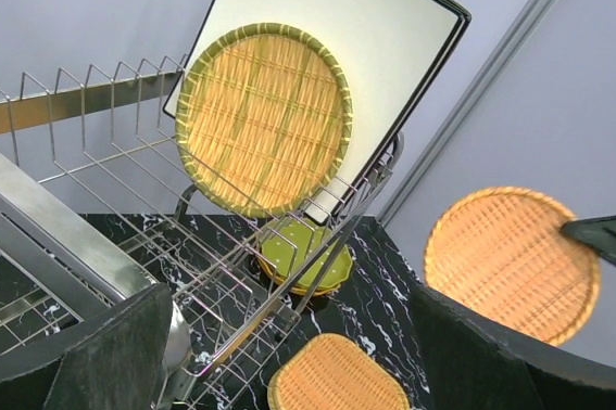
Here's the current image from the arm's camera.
Q: i need to know: does the green-rimmed woven plate at (279, 252) go farther from the camera or closer to the camera when it's moved to the wicker plate at (265, 116)?
A: Closer
Q: Is the wicker plate at (265, 116) slimmer than 84 mm?
A: No
Q: Down or up: in the picture, where is the green-rimmed woven plate at (279, 252) compared with the wicker plate at (265, 116)?
A: Down
